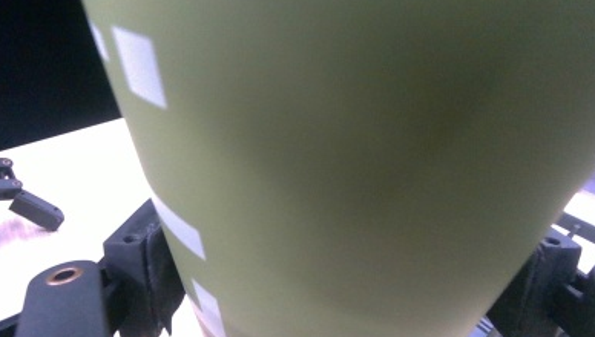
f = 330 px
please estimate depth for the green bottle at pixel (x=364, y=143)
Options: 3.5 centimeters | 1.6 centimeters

3.5 centimeters

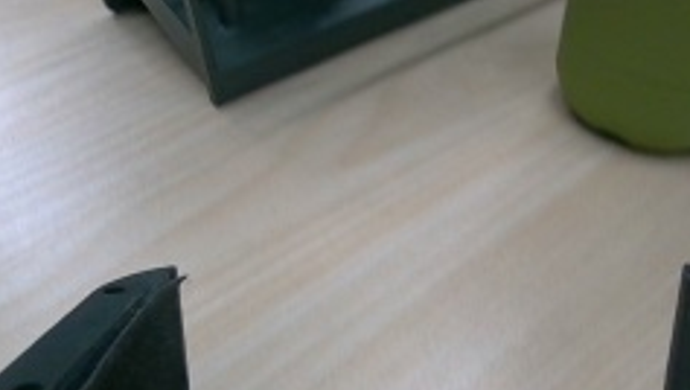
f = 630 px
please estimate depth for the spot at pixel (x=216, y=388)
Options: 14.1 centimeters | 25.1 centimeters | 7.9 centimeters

14.1 centimeters

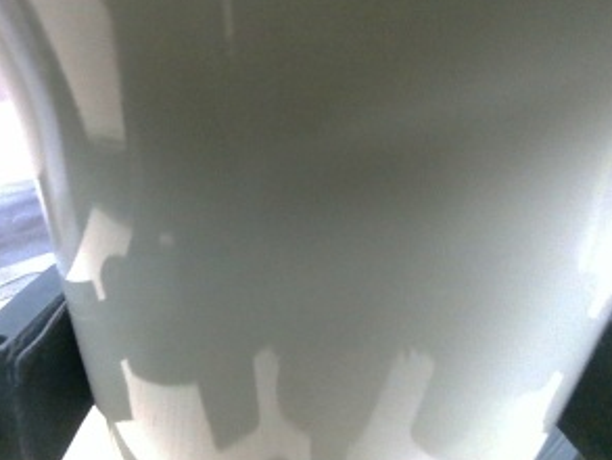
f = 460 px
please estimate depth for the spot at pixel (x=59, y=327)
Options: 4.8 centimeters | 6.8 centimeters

6.8 centimeters

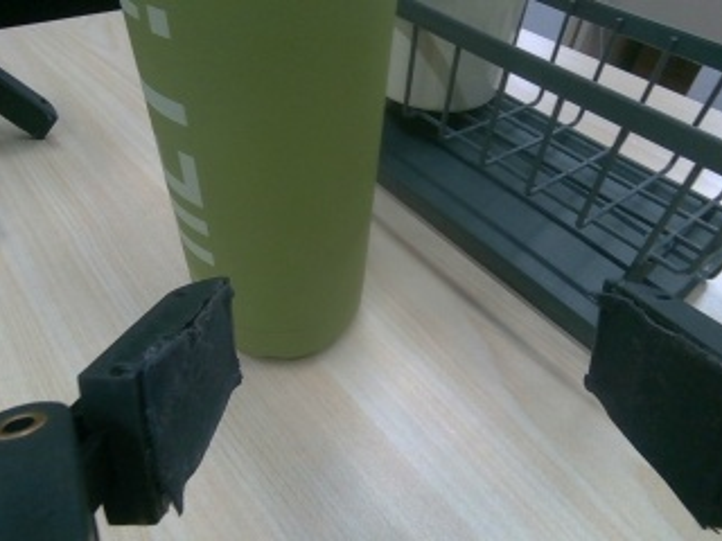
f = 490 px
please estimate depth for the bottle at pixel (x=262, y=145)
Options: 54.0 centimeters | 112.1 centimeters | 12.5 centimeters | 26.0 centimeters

12.5 centimeters

